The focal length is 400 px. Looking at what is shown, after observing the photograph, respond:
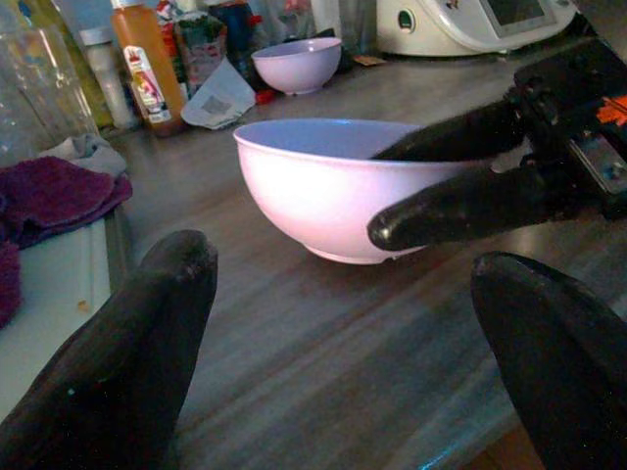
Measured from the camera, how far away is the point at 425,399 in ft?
0.507

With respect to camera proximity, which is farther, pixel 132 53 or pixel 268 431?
pixel 132 53

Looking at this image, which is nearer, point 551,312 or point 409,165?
point 551,312

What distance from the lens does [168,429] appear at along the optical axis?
7.5 centimetres

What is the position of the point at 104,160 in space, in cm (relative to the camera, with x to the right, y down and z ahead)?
(-21.7, -7.6, 40.3)

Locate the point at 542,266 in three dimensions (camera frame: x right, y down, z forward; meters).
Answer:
(0.048, 0.007, 0.085)

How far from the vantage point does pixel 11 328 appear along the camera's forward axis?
0.653ft

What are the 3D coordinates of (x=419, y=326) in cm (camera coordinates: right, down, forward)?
(4.8, 4.3, 18.5)

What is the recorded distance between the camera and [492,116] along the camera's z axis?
0.187 meters

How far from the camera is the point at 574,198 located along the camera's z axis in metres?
0.151

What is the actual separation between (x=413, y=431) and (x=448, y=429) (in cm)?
1.2

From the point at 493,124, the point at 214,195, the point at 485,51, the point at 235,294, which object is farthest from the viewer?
the point at 485,51

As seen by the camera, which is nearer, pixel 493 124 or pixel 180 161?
pixel 493 124

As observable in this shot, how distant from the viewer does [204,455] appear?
0.149 m

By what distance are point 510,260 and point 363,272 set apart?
13.6cm

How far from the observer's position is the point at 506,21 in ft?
1.925

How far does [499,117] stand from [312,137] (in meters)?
0.117

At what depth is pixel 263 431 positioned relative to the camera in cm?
15.4

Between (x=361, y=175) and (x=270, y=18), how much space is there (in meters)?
0.631

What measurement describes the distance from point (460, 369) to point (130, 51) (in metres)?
0.493

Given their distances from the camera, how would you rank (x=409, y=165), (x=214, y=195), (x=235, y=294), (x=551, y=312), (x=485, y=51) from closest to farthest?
(x=551, y=312), (x=409, y=165), (x=235, y=294), (x=214, y=195), (x=485, y=51)

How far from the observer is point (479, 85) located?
502 mm

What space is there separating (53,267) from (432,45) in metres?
0.609
